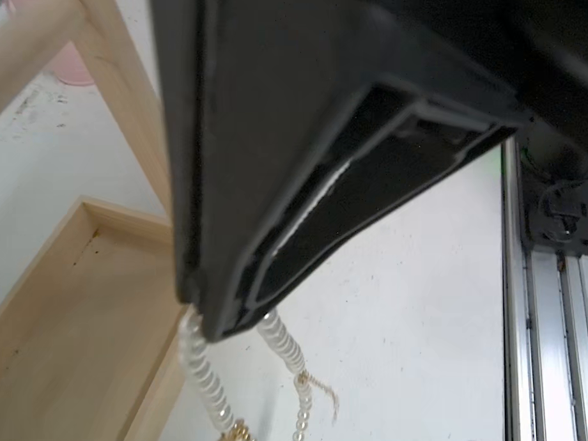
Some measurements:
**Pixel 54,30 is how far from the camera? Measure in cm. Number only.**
18.8

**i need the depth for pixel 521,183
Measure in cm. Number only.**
40.6

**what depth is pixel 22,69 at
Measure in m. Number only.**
0.178

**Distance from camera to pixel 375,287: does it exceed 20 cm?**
Yes

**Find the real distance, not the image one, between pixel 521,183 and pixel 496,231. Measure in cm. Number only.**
5.7

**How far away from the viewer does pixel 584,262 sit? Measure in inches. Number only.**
14.2

